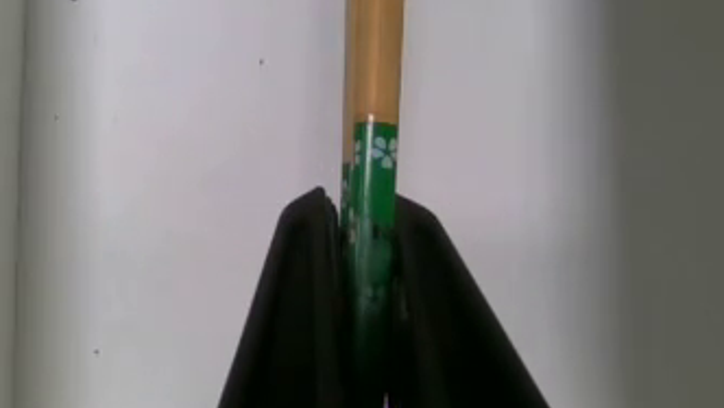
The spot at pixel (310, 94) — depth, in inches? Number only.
11.8
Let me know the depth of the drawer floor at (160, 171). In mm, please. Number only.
287
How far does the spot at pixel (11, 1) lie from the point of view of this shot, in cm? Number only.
26.3
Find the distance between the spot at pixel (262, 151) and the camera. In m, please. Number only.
0.293
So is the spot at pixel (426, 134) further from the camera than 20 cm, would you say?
Yes.
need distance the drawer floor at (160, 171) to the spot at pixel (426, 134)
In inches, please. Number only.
4.4
